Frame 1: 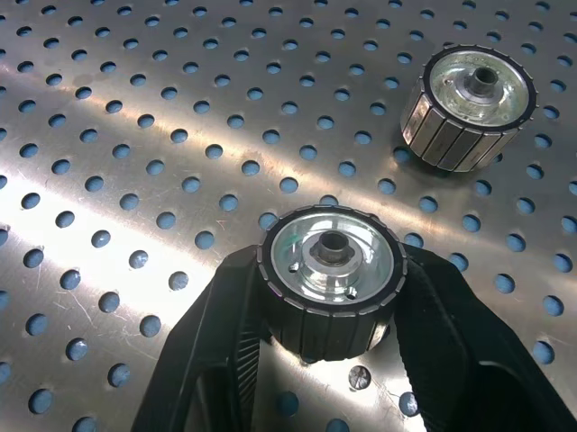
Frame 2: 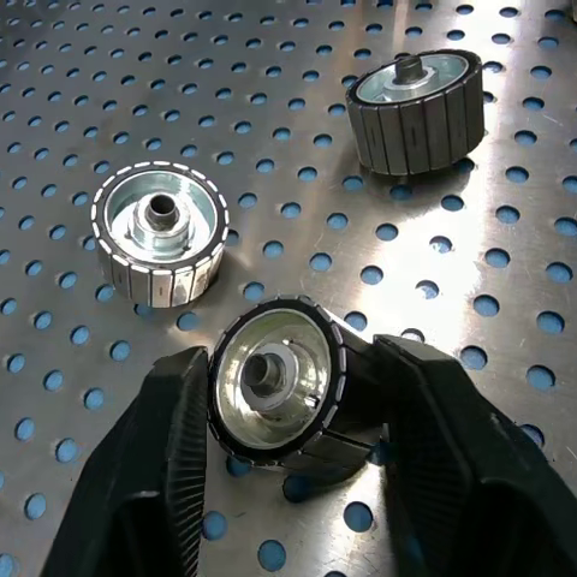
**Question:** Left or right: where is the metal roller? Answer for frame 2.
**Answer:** Right.

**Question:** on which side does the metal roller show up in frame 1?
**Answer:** Right.

